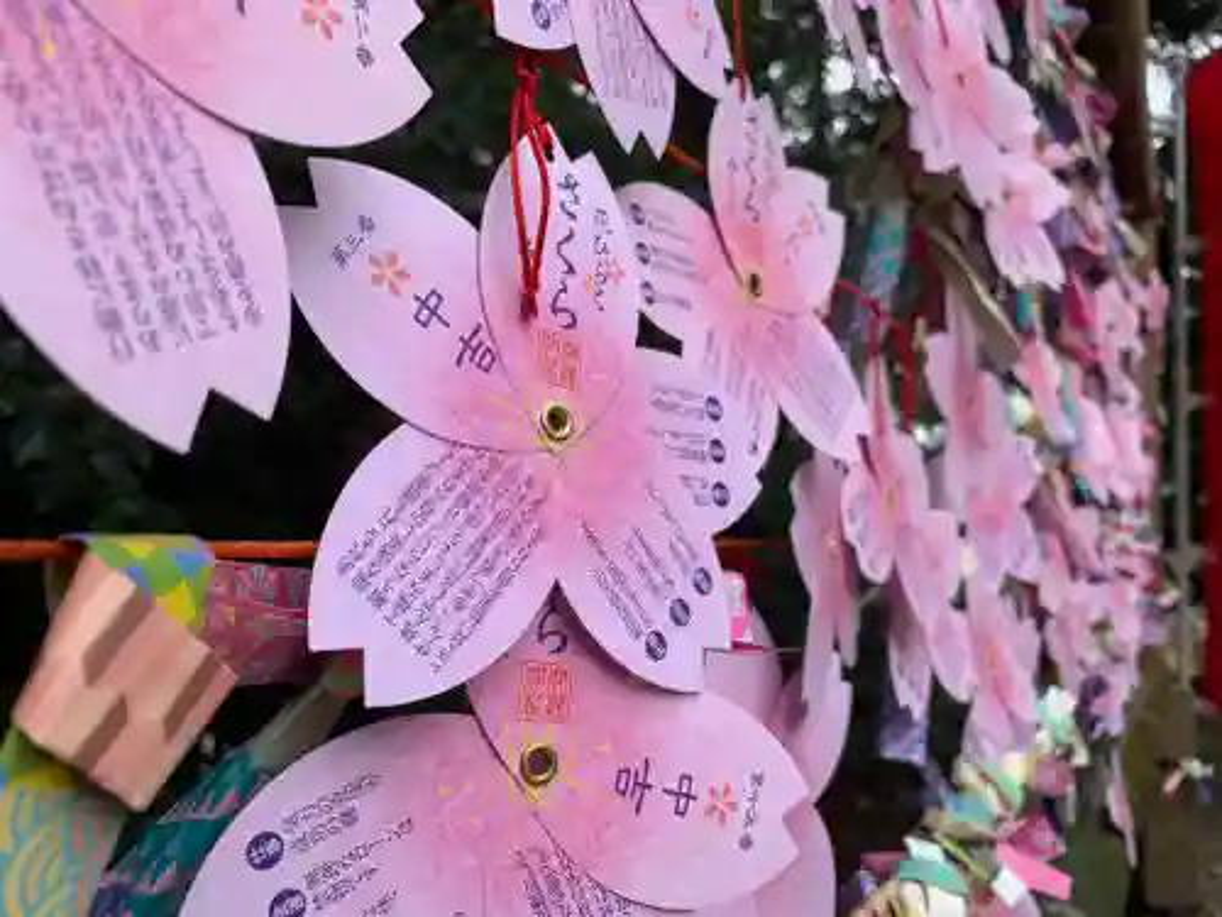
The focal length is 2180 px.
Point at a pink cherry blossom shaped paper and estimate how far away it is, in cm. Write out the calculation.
Position in the image: (494, 448)
Opposite edges: (372, 169), (656, 683)
Span in pixels = sqrt((656 - 372)^2 + (683 - 169)^2) = 587 px
Real span: about 12.8 cm
Distance = focal length * real span / span in pixels = 2180 * 12.8 / 587 = 47.5 cm
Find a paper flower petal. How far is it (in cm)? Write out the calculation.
Position in the image: (402, 304)
Opposite edges: (311, 160), (502, 448)
Span in pixels = sqrt((502 - 311)^2 + (448 - 160)^2) = 346 px
Real span: about 7.4 cm
Distance = focal length * real span / span in pixels = 2180 * 7.4 / 346 = 46.6 cm
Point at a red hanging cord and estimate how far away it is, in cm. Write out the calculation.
Position in the image: (541, 155)
Opposite edges: (526, 55), (531, 319)
Span in pixels = sqrt((531 - 526)^2 + (319 - 55)^2) = 264 px
Real span: about 6.1 cm
Distance = focal length * real span / span in pixels = 2180 * 6.1 / 264 = 50.4 cm
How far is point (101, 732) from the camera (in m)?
0.414
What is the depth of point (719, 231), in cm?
59.5
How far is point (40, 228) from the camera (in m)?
0.388
